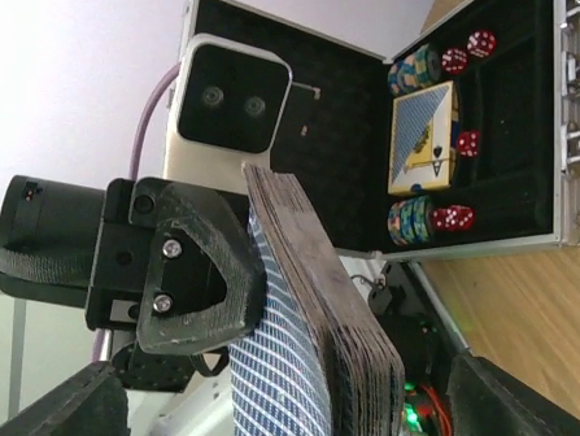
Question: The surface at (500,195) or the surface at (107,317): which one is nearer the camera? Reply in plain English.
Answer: Between the surface at (500,195) and the surface at (107,317), the one closer to the camera is the surface at (107,317).

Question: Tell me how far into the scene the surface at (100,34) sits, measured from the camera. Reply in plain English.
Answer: The camera depth at the surface at (100,34) is 0.515 metres.

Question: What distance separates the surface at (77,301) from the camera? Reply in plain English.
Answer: In camera coordinates, the surface at (77,301) has a depth of 0.254 metres.

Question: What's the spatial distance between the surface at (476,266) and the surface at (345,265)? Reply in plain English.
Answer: A straight line from the surface at (476,266) to the surface at (345,265) would be 0.206 metres long.

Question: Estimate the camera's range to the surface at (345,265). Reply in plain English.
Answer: The surface at (345,265) appears at a camera distance of 0.587 metres.

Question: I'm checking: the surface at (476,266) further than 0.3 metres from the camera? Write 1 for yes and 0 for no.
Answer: 1

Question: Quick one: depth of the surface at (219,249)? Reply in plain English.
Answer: Looking through the camera, the surface at (219,249) is about 0.160 metres away.

